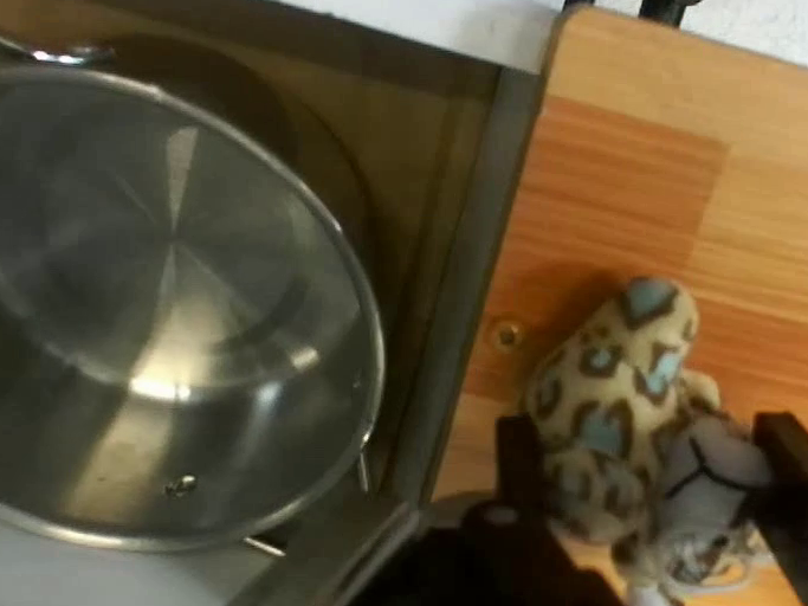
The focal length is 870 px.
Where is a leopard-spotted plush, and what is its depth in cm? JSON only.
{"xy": [615, 397], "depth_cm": 15.4}
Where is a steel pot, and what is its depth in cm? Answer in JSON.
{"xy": [90, 320], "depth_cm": 24.9}
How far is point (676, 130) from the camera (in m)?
0.156
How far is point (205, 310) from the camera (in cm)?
25.2
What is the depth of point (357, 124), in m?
0.234
